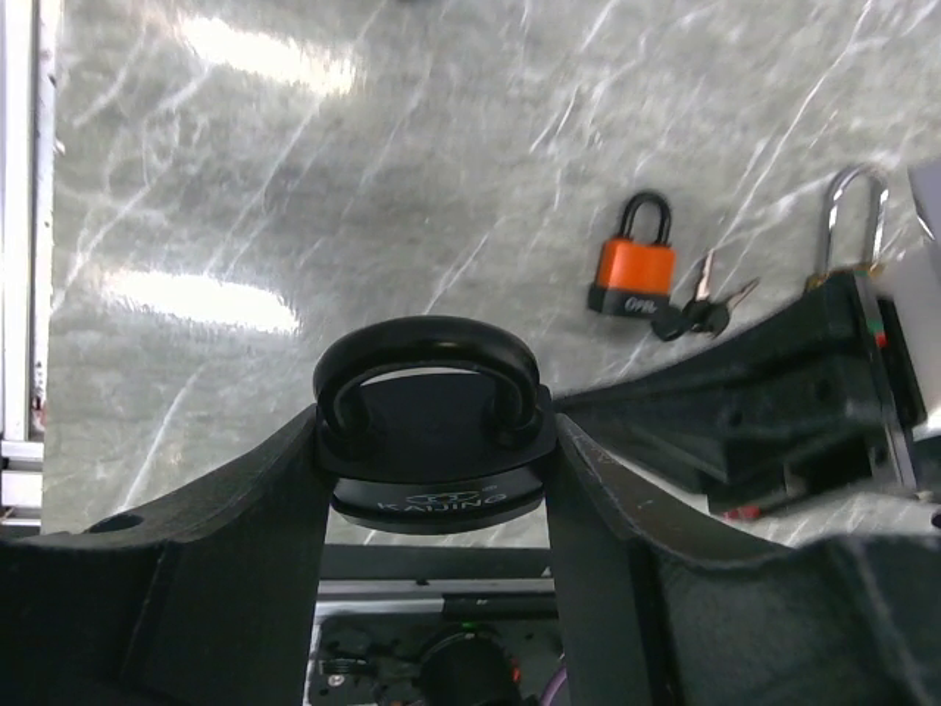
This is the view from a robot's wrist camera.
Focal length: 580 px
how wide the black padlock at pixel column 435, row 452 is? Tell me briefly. Close to 5.2 centimetres.
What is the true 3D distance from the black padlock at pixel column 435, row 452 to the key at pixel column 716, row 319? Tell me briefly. Straight line: 29.9 centimetres.
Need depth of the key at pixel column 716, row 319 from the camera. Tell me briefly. The camera is 36.8 centimetres from the key at pixel column 716, row 319.
